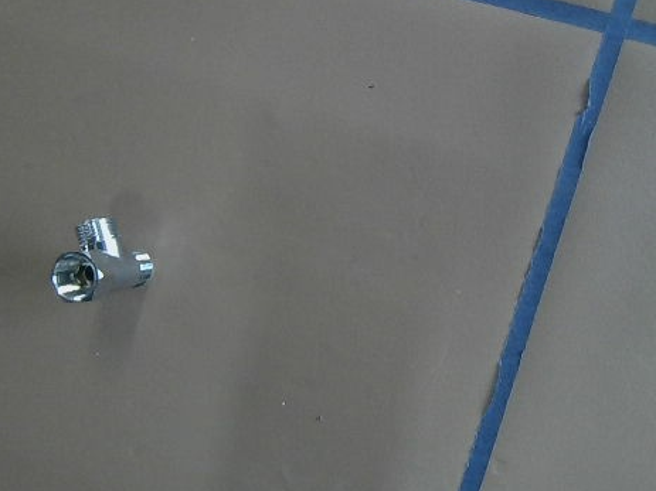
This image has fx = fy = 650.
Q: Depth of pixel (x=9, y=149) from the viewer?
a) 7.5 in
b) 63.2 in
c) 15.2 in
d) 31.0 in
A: c)
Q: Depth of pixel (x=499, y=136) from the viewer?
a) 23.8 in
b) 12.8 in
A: b)
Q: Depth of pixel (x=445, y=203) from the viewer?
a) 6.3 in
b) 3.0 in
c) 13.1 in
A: c)
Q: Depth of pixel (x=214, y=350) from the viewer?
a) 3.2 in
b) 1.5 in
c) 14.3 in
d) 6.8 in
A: c)
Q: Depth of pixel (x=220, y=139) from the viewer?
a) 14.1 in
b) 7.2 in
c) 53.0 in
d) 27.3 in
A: a)
